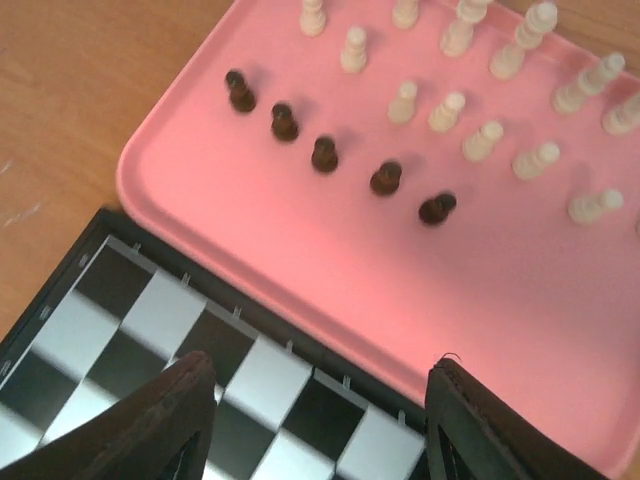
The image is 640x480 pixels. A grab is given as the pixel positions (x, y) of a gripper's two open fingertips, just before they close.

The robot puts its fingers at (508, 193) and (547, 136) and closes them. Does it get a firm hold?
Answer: Yes

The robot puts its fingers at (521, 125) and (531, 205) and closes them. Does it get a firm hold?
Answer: Yes

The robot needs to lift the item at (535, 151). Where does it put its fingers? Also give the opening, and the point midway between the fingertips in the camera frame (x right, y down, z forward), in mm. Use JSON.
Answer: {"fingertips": [[500, 163], [556, 168]], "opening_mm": 32, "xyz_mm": [117, -41, 220]}

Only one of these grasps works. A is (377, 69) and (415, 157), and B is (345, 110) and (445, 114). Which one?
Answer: A

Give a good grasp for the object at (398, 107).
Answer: [[395, 72], [406, 151]]

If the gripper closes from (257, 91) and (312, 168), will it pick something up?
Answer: No

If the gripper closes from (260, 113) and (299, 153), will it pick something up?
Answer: Yes

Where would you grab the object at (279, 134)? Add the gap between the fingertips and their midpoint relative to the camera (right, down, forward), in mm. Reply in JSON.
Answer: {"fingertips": [[269, 155], [298, 101]], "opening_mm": 37, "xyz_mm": [-21, -63, 224]}

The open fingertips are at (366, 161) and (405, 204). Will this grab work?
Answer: Yes

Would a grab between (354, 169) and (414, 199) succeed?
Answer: Yes

